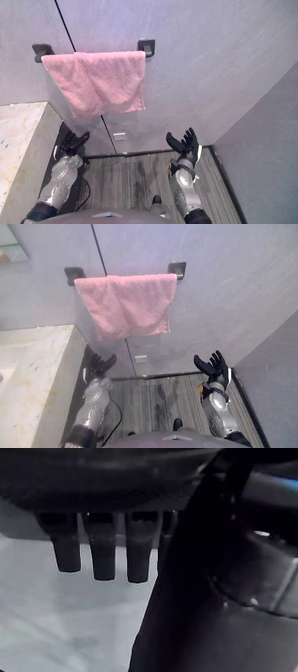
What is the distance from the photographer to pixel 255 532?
50 mm

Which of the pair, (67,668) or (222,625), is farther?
(67,668)

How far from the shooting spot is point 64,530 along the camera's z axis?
0.130 m

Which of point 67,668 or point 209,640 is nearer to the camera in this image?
point 209,640

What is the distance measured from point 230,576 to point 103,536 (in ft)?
0.294

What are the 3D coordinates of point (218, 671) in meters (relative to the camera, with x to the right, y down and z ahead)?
(0.015, 0.024, 0.058)

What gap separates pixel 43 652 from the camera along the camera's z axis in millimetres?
360

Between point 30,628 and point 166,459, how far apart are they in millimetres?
402

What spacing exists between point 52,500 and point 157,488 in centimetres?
2.7

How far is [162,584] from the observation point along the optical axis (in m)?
0.065

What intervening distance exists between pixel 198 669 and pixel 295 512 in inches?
1.43

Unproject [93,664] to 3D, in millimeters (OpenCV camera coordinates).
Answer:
(-65, 122, 317)

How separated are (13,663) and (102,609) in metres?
0.148

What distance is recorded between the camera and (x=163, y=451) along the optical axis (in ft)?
0.168

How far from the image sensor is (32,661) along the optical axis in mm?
361

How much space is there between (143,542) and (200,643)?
0.075 metres

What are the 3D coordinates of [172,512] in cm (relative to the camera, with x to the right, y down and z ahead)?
(0.9, -1.7, 11.1)

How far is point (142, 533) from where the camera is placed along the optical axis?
0.399ft

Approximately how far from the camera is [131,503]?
0.075 meters

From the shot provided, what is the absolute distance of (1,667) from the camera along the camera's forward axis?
37.6cm
